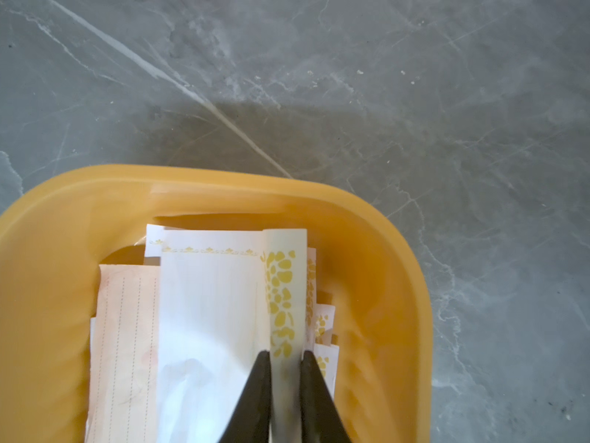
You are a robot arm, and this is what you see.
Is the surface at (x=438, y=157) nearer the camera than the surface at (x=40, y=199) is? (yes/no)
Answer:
no
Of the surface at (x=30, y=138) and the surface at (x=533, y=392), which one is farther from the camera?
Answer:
surface at (x=533, y=392)
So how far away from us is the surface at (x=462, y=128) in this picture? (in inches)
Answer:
7.0
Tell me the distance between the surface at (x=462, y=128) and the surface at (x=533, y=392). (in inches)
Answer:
6.7
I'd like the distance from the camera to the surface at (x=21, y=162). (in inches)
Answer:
5.6
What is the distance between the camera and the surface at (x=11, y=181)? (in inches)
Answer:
5.5
